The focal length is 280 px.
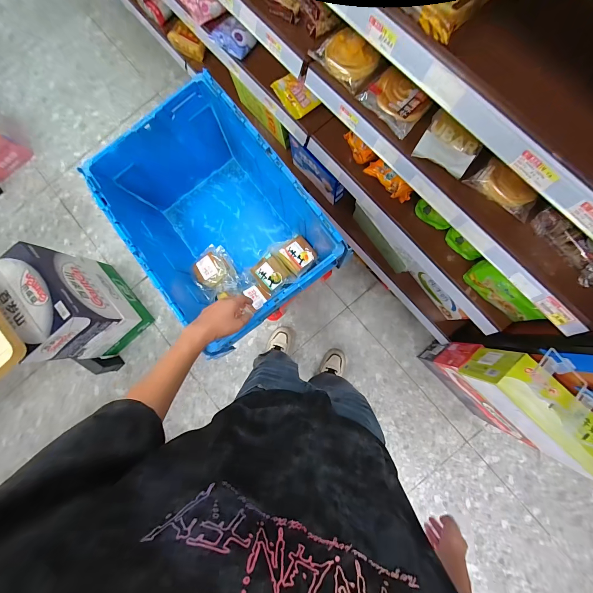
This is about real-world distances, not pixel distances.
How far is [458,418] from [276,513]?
4.444 ft

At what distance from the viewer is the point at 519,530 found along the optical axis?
1.24 meters

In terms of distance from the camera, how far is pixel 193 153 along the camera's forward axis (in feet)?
2.97

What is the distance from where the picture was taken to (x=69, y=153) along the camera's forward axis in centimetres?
167.2

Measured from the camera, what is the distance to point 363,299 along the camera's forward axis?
1.36 metres

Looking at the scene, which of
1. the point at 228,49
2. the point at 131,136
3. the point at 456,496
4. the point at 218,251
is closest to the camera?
the point at 131,136

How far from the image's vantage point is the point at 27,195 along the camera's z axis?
5.514 feet

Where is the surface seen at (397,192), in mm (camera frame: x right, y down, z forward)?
(312, -321, 866)

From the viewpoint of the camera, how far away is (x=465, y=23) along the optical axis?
16.76 inches

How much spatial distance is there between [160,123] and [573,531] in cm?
220.6

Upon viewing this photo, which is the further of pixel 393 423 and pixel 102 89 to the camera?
pixel 102 89

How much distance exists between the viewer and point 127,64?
66.85 inches

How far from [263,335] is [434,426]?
0.90 meters

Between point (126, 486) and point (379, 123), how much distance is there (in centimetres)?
79.4

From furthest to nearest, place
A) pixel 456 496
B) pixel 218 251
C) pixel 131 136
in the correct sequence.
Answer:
pixel 456 496 > pixel 218 251 > pixel 131 136

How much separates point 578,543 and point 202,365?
6.064ft

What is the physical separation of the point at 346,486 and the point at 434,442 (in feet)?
4.08

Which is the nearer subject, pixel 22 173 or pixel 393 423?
pixel 393 423

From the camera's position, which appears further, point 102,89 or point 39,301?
point 102,89

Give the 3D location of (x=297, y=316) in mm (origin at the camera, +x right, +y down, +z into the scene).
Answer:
(5, 101, 1403)

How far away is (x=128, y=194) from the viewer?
0.86m

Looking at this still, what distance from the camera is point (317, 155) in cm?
103.6

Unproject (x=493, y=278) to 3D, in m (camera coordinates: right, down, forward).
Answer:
(0.538, -0.048, 0.765)
